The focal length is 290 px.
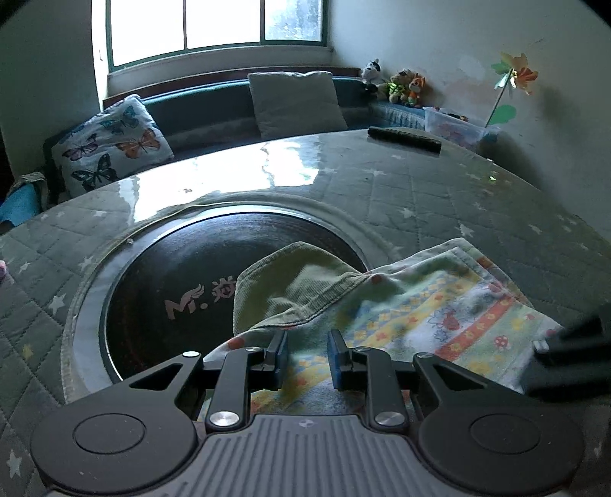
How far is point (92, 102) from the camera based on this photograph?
1.173 meters

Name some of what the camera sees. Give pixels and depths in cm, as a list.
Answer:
- plastic box (455, 124): 130.9 cm
- black remote (404, 140): 55.3 cm
- small patterned garment (430, 309): 18.3 cm

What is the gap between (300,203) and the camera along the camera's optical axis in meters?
0.332

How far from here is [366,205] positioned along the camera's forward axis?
330 mm

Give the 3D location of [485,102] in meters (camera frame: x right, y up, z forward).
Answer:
(1.111, 1.038, 1.293)

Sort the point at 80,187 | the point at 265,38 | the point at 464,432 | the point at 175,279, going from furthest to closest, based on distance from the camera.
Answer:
the point at 265,38 > the point at 80,187 > the point at 175,279 > the point at 464,432

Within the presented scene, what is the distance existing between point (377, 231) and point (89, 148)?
156.1 cm

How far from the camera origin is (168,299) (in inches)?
8.51

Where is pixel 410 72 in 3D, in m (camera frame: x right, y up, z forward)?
(0.762, 1.454, 1.643)

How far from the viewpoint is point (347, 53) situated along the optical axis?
2.133m

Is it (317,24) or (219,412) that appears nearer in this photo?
(219,412)

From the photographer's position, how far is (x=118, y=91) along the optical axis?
1.597 meters

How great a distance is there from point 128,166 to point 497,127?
80.63 inches

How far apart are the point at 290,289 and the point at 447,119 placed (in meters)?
1.646

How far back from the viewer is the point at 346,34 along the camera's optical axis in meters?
2.019

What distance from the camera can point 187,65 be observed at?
5.868ft

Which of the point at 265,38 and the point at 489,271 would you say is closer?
the point at 489,271

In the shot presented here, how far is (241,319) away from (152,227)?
19.6cm
